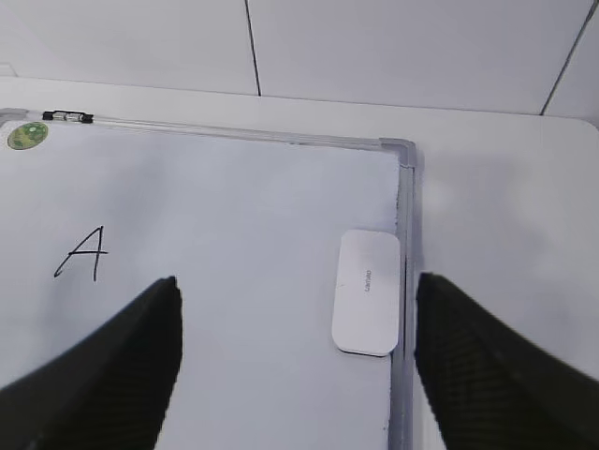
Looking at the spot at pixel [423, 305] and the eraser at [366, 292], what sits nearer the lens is the spot at pixel [423, 305].
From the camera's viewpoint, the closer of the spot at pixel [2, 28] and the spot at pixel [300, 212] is the spot at pixel [300, 212].
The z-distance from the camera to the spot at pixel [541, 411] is 0.065 meters.
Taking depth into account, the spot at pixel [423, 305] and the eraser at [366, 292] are 0.351 meters apart.
